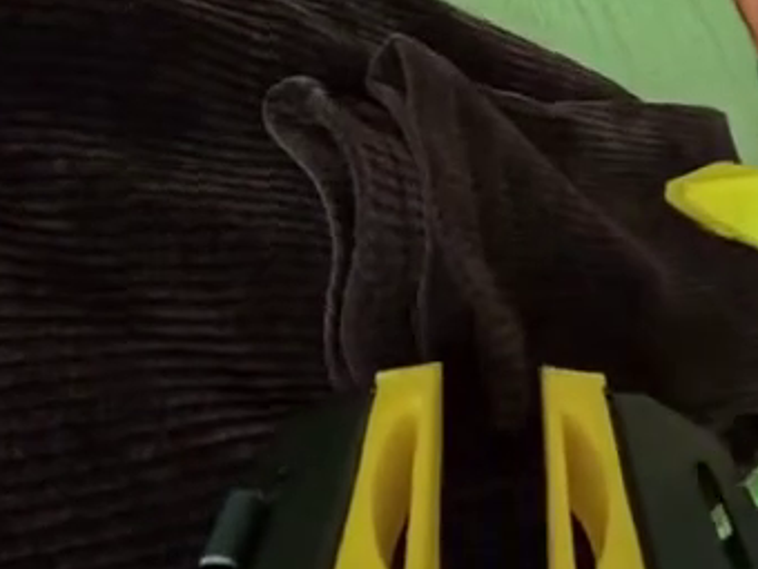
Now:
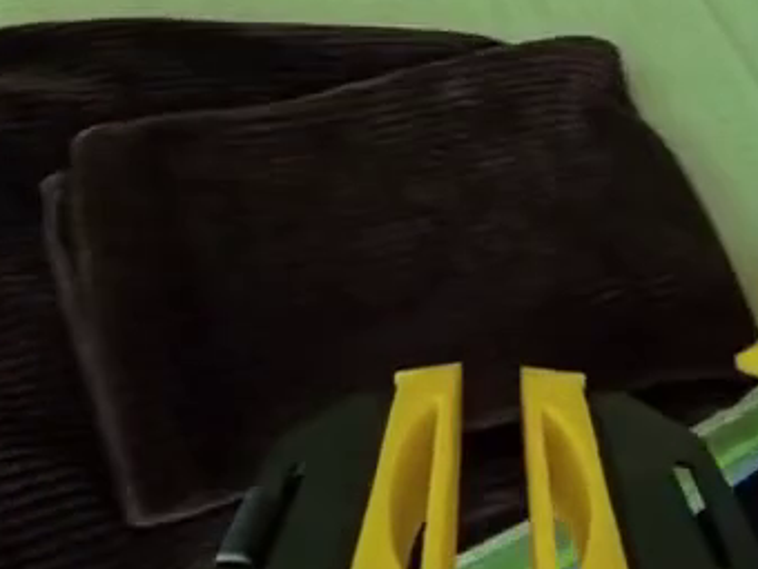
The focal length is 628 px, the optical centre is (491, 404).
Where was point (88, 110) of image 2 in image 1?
[309, 24]
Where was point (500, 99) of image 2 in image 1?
[656, 154]
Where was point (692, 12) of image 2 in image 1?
[720, 92]
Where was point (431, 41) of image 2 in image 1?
[588, 76]
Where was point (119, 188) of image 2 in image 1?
[367, 137]
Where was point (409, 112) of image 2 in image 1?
[594, 145]
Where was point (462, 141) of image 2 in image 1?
[632, 186]
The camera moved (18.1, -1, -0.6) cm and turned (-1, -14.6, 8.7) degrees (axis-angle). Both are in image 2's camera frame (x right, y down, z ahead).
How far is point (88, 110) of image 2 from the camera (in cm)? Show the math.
In image 1: (309, 24)
Lens distortion: too large to triangulate
Depth ~ 29.0 cm
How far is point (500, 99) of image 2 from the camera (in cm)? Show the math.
In image 1: (656, 154)
Lens distortion: too large to triangulate
Depth ~ 37.6 cm
